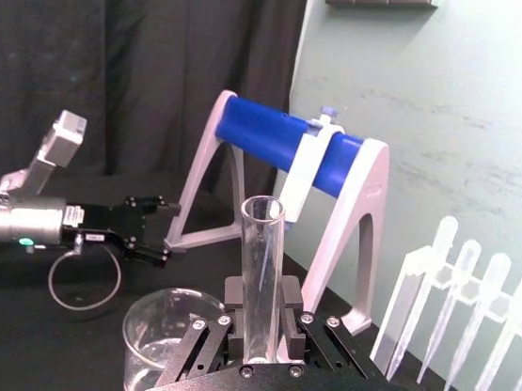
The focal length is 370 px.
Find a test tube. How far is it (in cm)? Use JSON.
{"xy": [263, 289], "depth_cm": 13.9}
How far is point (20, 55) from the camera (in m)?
0.719
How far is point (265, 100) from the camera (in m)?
1.017
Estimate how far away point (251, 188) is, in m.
1.127
